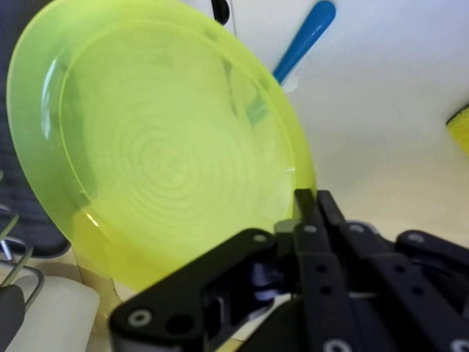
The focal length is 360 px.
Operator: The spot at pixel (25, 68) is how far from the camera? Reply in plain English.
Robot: It's roughly 17.7cm from the lens.
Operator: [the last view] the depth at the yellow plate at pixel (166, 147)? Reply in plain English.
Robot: About 18.7cm from the camera.
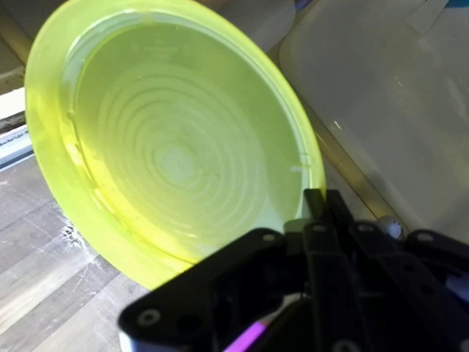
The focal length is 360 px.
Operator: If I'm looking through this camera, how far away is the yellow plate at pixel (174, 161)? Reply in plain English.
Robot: Estimated at 21.7cm.
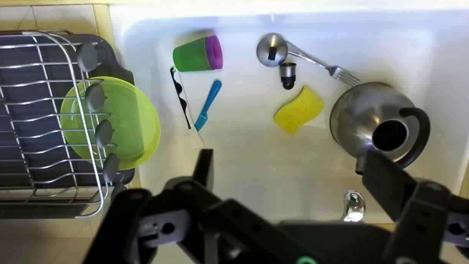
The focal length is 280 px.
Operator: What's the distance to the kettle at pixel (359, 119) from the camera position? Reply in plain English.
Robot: Roughly 63.8cm from the viewpoint.
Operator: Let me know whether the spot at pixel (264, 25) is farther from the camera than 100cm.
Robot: No
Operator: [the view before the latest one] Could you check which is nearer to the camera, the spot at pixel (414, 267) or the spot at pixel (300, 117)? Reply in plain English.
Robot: The spot at pixel (414, 267).
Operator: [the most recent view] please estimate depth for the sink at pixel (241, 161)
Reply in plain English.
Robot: Depth: 78.2cm.
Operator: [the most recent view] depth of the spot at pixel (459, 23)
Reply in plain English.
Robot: About 63.3cm.
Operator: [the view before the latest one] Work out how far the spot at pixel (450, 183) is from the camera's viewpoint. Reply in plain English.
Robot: 61.9cm.
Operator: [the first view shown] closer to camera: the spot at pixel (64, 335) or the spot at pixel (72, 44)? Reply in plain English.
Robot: The nearer one is the spot at pixel (72, 44).
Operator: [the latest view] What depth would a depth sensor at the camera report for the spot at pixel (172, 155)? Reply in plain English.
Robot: I'd estimate 77.9cm.
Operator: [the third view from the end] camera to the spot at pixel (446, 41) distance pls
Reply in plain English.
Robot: Maybe 32.5cm.
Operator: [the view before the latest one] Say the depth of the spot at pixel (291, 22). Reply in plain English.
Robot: The depth is 44.6cm.
